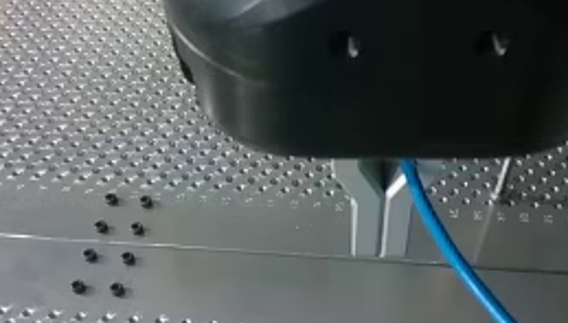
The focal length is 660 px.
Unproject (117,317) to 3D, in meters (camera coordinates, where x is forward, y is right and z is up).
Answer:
(0.506, -0.126, -0.118)

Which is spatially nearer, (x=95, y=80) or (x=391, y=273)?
(x=391, y=273)

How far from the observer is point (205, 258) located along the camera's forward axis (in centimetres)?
54.2

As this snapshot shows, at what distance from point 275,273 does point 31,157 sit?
0.260 m

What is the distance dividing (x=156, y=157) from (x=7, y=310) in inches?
7.29

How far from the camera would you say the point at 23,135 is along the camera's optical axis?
650 mm

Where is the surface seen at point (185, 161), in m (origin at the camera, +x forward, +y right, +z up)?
(0.619, -0.090, 0.000)

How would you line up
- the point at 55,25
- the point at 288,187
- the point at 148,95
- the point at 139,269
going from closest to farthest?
the point at 139,269 → the point at 288,187 → the point at 148,95 → the point at 55,25

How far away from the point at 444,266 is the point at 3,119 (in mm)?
438

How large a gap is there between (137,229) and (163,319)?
90 mm

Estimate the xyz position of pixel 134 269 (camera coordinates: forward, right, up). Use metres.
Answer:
(0.536, -0.119, -0.086)

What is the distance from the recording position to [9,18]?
0.780 metres

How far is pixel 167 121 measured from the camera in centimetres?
65.8

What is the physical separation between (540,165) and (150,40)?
43.0 cm

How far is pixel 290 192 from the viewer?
58.9 centimetres

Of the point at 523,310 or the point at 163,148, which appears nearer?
the point at 523,310

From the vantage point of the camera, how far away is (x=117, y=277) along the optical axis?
0.531 m

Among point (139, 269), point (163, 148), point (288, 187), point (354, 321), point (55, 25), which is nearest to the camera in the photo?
point (354, 321)

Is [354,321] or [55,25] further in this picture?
[55,25]

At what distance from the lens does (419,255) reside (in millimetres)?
535

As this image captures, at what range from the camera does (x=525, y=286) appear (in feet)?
1.676

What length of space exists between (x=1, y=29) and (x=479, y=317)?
59.2 cm

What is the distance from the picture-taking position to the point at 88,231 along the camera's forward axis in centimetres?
56.4
